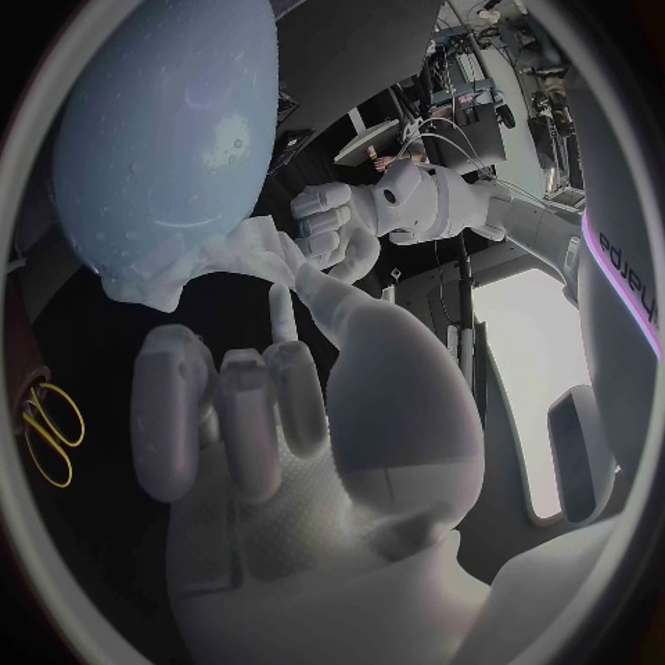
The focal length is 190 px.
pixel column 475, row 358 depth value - 45.2 cm
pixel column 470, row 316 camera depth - 49.2 cm
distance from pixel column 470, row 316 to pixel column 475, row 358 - 11.0 cm
